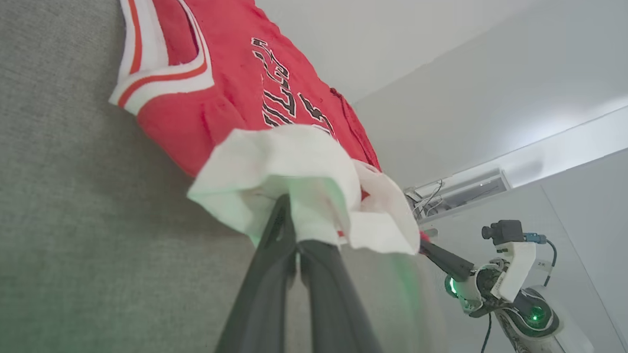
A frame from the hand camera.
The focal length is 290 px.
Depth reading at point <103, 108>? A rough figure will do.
5in.

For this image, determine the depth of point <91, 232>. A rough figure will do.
5in.

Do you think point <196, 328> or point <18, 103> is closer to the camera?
Point <18, 103>.

